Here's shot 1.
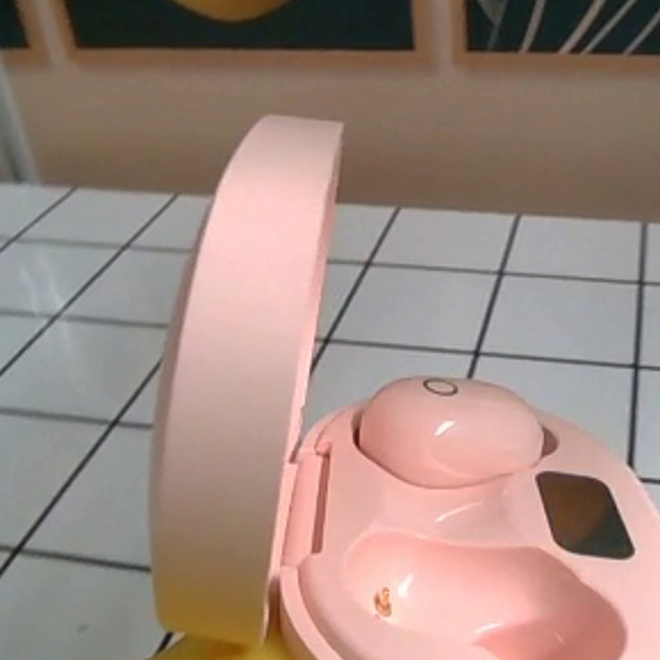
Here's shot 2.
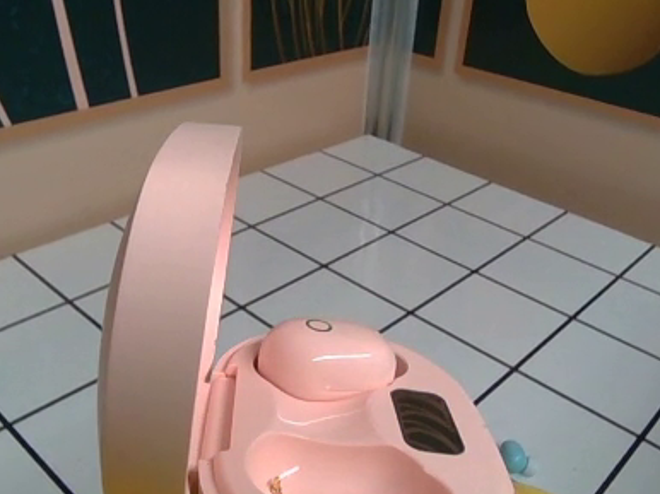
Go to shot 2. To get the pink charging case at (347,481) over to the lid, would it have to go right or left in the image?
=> left
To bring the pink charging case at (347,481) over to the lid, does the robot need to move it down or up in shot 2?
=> up
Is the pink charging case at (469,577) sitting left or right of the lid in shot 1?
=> right
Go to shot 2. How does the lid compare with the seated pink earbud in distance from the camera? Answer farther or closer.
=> closer
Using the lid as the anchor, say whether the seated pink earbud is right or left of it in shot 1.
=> right
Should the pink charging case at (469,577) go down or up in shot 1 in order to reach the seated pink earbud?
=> up
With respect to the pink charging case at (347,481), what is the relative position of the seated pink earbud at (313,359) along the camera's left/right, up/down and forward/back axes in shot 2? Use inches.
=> 0.2 inches to the left; 0.6 inches up; 0.4 inches forward
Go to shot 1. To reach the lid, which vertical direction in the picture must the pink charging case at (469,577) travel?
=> up
